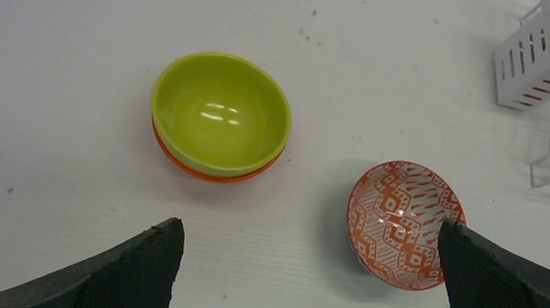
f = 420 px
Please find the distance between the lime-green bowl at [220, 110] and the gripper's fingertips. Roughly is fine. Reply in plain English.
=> The lime-green bowl at [220, 110] sits 26 cm from the gripper's fingertips.
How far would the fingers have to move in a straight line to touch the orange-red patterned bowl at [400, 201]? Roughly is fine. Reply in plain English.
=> The straight-line distance between the gripper tips and the orange-red patterned bowl at [400, 201] is 28 cm.
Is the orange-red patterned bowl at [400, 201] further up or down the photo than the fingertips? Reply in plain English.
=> The orange-red patterned bowl at [400, 201] is further up in the photo.
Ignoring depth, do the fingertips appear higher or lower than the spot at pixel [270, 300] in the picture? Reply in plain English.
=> The fingertips are higher in the picture.
